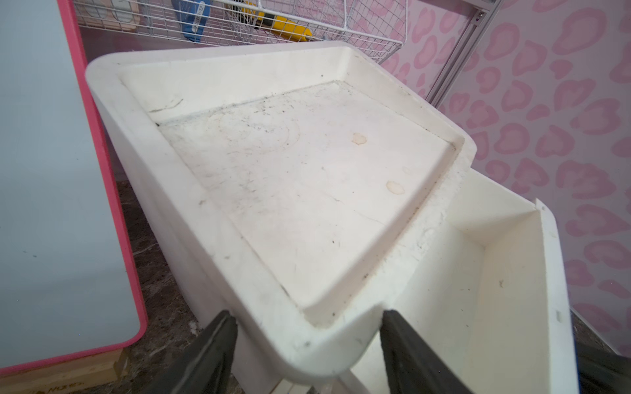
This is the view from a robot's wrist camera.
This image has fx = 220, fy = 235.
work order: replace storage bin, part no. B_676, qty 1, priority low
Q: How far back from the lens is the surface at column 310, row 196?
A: 14.2 cm
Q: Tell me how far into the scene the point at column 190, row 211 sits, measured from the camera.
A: 8.7 cm
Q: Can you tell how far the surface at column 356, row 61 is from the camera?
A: 26.3 cm
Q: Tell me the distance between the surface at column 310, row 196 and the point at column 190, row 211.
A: 7.3 cm
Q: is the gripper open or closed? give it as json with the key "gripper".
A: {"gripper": "open"}
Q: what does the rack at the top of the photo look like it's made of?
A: it looks like white-coated metal wire.
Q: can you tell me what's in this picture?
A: a gripper's dark fingers are at the edge of a scuffed white bin-like piece, with another white piece beside it, a pink-edged white panel on the left, a wire shelf above and a pink patterned wall behind.
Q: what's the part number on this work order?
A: the part number is B_676.
